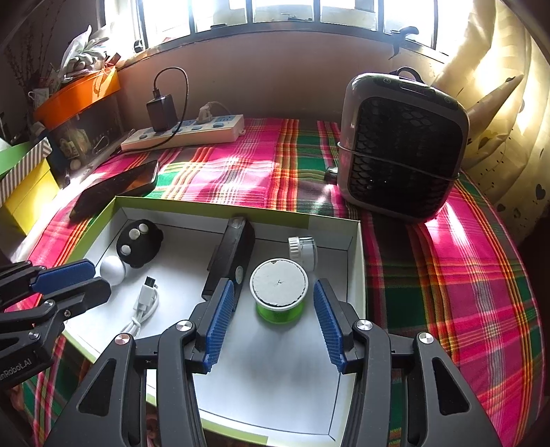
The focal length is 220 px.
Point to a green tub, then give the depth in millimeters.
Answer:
[279, 293], 118 millimeters

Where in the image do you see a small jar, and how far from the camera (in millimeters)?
(303, 249), 144 millimeters

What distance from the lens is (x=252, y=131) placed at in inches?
14.15

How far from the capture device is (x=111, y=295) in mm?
144

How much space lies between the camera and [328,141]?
1.063ft

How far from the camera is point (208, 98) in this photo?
0.429 metres

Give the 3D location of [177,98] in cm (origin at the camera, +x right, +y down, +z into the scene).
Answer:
(-23.7, -30.9, 42.8)

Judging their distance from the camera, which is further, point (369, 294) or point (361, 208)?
point (361, 208)

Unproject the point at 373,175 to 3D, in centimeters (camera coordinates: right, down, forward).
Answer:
(8.6, -4.2, 17.1)

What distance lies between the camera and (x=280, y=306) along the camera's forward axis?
0.113 meters

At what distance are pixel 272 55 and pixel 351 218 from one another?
38.5 cm

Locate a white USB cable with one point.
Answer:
[144,303]

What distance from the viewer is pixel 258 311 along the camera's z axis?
0.138 m

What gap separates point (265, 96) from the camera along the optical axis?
0.415 meters

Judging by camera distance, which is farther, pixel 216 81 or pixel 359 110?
pixel 216 81

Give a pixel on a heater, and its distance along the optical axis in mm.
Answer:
(401, 150), 146 mm

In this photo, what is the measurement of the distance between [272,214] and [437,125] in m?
0.151

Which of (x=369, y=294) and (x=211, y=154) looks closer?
(x=369, y=294)

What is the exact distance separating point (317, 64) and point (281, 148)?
0.234 meters

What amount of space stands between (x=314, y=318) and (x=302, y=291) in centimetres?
3.3

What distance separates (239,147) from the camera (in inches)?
12.44
